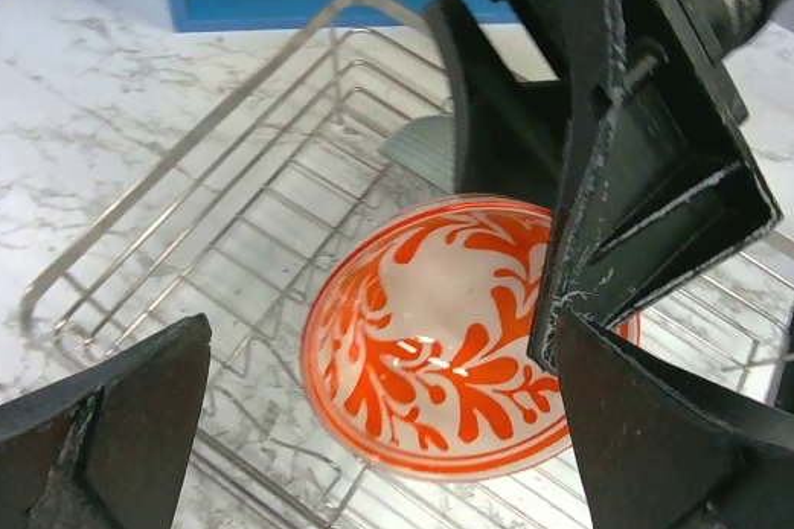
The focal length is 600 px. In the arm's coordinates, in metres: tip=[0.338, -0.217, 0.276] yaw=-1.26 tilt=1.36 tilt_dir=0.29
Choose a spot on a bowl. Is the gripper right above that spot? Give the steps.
Bowl: at (425, 397)
Where the gripper would land: (362, 408)
Error right in the image ≈ 0.025 m
Error up in the image ≈ 0.005 m
Image right, in the arm's axes = (cos(yaw), sin(yaw)) = (cos(-1.26), sin(-1.26)) = (0.306, -0.952)
Image up, in the arm's axes = (-sin(yaw), cos(yaw)) = (0.952, 0.306)
Move = error right × image right + error up × image up = 0.025 × (0.306, -0.952) + 0.005 × (0.952, 0.306) = (0.012, -0.022) m
Target = tip + move = (0.338, -0.217) + (0.012, -0.022) = (0.350, -0.239) m
Distance to move = √(0.012² + (-0.022)²) = 0.025 m
Lined up (within 0.02 m)? 0.025 ≥ 0.02, so no
